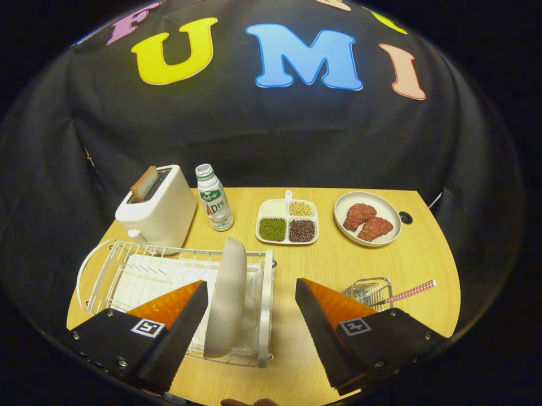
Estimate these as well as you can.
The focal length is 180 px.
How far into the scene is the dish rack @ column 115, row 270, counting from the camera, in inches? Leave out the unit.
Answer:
13.5
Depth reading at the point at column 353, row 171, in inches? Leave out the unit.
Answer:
25.6
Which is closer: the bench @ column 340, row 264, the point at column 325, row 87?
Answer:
bench @ column 340, row 264
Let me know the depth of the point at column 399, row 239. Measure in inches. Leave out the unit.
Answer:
16.0
